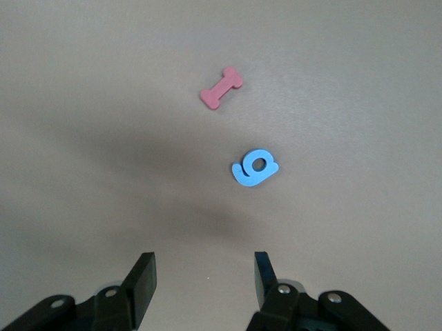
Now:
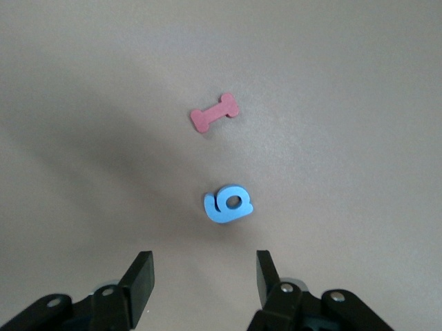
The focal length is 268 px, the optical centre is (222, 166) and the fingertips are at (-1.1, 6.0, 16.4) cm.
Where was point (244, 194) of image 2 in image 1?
[267, 155]
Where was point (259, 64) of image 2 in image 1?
[251, 31]
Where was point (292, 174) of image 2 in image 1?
[309, 126]
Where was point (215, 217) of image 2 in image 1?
[245, 182]
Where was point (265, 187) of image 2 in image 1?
[285, 144]
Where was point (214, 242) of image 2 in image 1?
[249, 206]
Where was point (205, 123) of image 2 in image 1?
[215, 100]
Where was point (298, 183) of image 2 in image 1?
[316, 133]
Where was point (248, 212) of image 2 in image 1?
[274, 170]
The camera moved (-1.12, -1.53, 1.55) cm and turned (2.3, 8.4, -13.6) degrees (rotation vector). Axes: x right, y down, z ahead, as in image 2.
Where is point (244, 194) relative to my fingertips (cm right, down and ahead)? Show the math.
Same point in image 1: (267, 155)
Lens distortion: small
With the camera's turn undone = (267, 155) rotated by (-2.3, -8.4, 13.6) degrees = (228, 172)
Disparity in y = 172 - 194 = -22 px
Pixels from centre = 172 - 166 = 6 px
Depth = (focal length · move down - pixels from centre · move ahead) / disparity = (268 · (-1.53) - 6 · 1.55) / (-22) = (-410.04 - 9.3) / (-22) = -419.34 / (-22) = 19.1 cm
Right of the camera = (x - centre x) · depth / focal length = (244 - 222) · 19.1 / 268 = 1.6 cm
Down from the camera = (y - centre y) · depth / focal length = (194 - 166) · 19.1 / 268 = 2.0 cm
Offset = (right, down, depth) - fingertips = (1.6, 2.0, 19.1) - (-1.1, 6.0, 16.4) = (2.7, -4.0, 2.7) cm
Is that point where the fingertips would close? no
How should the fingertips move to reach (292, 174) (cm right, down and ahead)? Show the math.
Same point in image 1: (309, 126)
Lens distortion: small
With the camera's turn undone = (309, 126) rotated by (-2.3, -8.4, 13.6) degrees = (273, 154)
Disparity in y = 154 - 174 = -20 px
Pixels from centre = 154 - 166 = -12 px
Depth = (focal length · move down - pixels from centre · move ahead) / disparity = (268 · (-1.53) - (-12) · 1.55) / (-20) = (-410.04 - (-18.6)) / (-20) = -391.44 / (-20) = 19.6 cm
Right of the camera = (x - centre x) · depth / focal length = (292 - 222) · 19.6 / 268 = 5.1 cm
Down from the camera = (y - centre y) · depth / focal length = (174 - 166) · 19.6 / 268 = 0.6 cm
Offset = (right, down, depth) - fingertips = (5.1, 0.6, 19.6) - (-1.1, 6.0, 16.4) = (6.2, -5.4, 3.2) cm
Is that point where the fingertips would close? no
